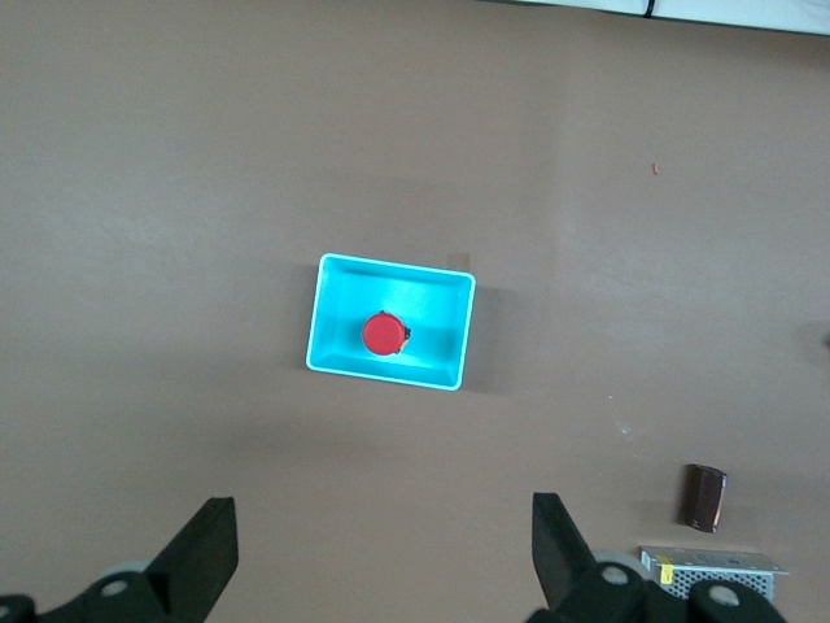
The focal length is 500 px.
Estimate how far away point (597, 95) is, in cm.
51.7
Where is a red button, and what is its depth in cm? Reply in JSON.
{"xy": [380, 334], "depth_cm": 45.9}
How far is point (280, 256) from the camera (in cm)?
53.2
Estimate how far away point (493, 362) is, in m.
0.530
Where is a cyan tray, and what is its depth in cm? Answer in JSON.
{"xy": [449, 342], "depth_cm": 53.5}
